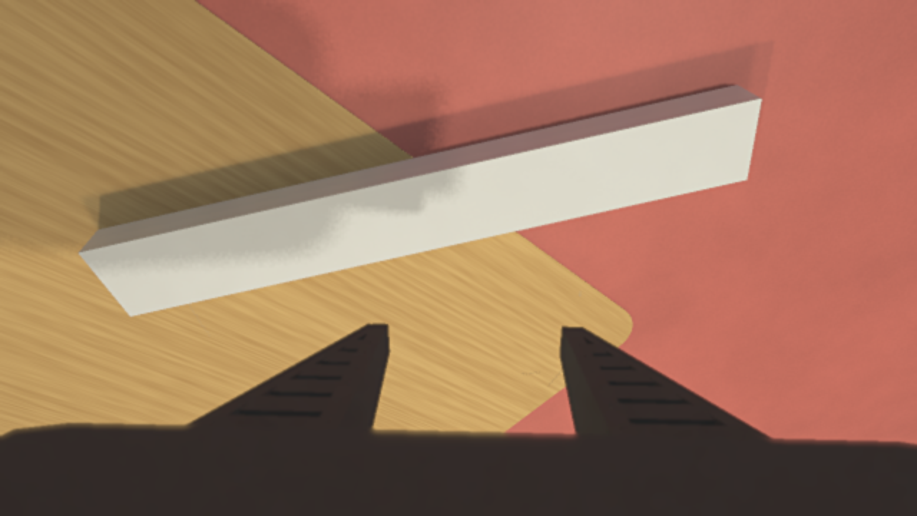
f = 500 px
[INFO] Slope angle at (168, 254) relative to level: 0 deg
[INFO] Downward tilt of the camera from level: 53 deg
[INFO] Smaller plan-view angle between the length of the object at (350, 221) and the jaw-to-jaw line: 10 deg
